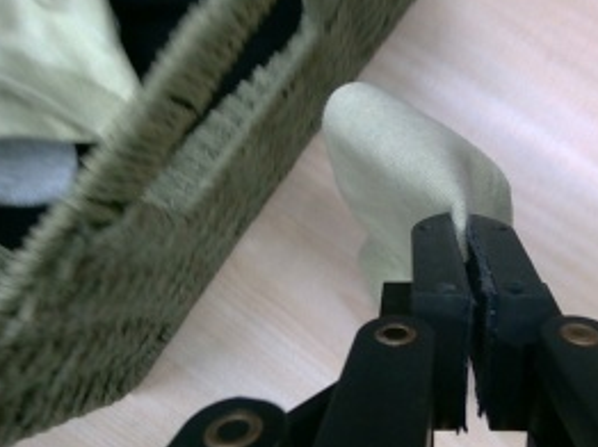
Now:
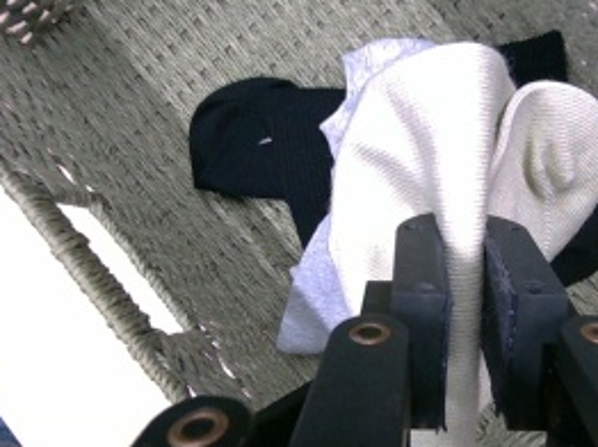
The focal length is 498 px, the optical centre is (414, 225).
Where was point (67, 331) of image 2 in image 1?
out of view
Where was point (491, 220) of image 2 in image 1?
moved
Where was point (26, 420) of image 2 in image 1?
out of view
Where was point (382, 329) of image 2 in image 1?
on the gripper
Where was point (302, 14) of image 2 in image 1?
out of view
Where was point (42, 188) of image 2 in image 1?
out of view
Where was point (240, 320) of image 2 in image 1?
out of view
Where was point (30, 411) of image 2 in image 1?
out of view
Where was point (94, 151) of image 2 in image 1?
out of view
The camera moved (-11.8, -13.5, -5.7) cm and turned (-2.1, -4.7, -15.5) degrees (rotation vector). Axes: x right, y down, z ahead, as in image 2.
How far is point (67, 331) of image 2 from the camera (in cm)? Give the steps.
Same point in image 1: out of view, so can't triangulate
Depth ≈ 31.5 cm
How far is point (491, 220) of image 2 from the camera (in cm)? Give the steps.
Same point in image 1: it moved, so can't triangulate
Depth ≈ 10.8 cm
